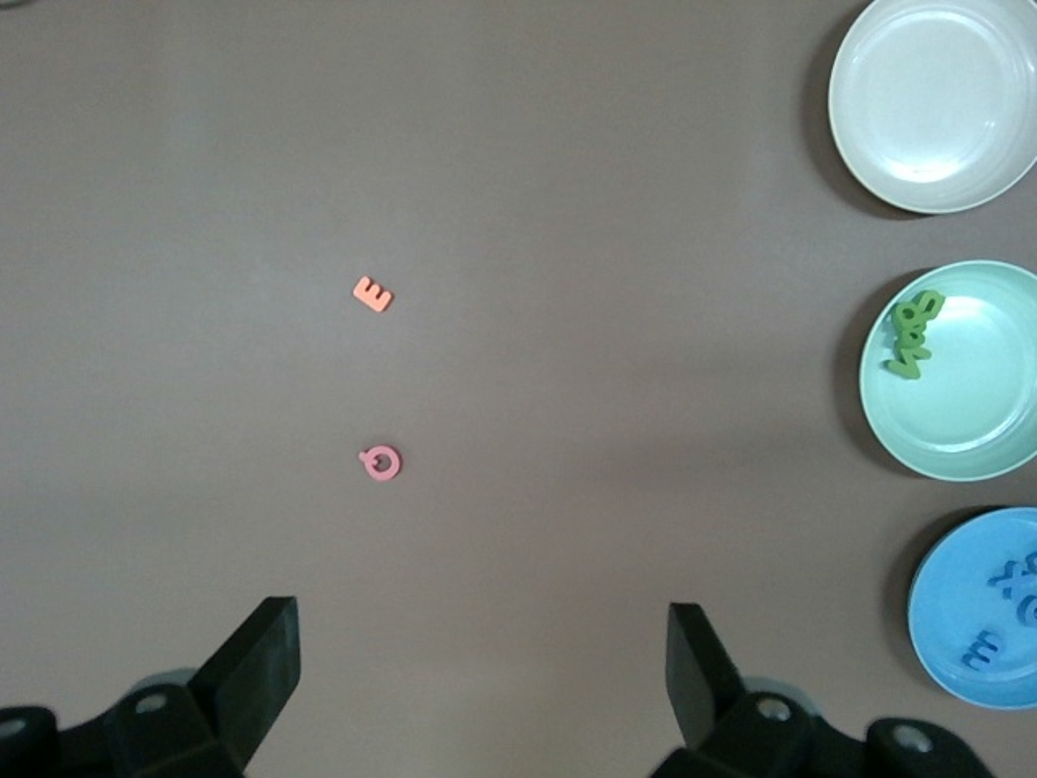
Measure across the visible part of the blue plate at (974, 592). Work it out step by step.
True size ≈ 17.6 cm
Edge pixels: (972, 521), (972, 702)
Size in the image = 702 - 521 = 181 px
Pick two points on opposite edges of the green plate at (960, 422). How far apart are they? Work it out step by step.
True size ≈ 19.4 cm
Edge pixels: (948, 266), (948, 480)
Size in the image = 480 - 266 = 214 px
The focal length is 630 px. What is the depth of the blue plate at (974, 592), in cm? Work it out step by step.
Depth = focal length · true size / size in the image = 630 · 17.6 / 181 = 61.3 cm
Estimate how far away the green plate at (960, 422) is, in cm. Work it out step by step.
Depth = focal length · true size / size in the image = 630 · 19.4 / 214 = 57.1 cm
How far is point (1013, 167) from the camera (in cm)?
54.3
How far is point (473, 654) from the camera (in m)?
0.617
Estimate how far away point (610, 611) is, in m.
0.610
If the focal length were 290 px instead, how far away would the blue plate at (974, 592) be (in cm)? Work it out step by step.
Depth = focal length · true size / size in the image = 290 · 17.6 / 181 = 28.2 cm
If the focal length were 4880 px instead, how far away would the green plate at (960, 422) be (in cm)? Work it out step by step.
Depth = focal length · true size / size in the image = 4880 · 19.4 / 214 = 442.4 cm
